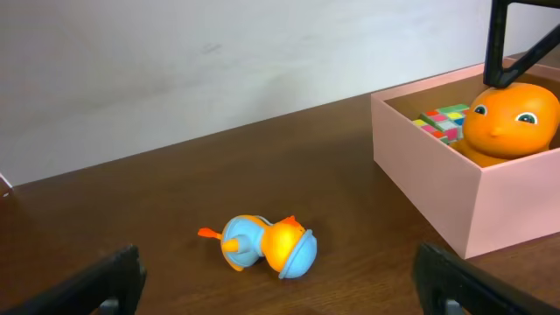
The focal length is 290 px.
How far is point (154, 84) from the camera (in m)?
0.559
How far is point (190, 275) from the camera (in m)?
0.315
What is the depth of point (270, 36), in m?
0.548
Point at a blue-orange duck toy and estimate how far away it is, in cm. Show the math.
Pixel: (254, 239)
Edge pixels: (220, 246), (315, 248)
Size in the image = √((315 - 220)² + (248 - 246)²) = 95 px
Real size ≈ 9.4 cm
Distance from the camera = focal length · real size / size in the image = 290 · 9.4 / 95 = 28.7 cm
